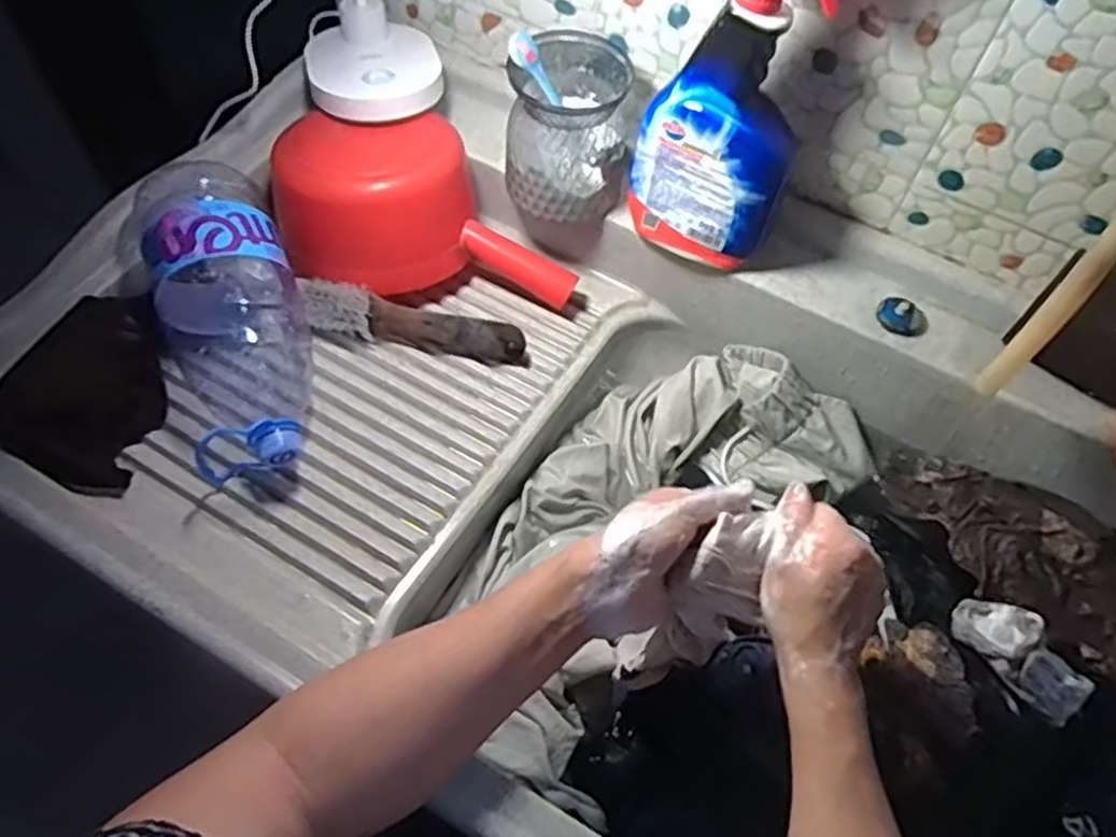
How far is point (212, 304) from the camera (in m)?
0.576
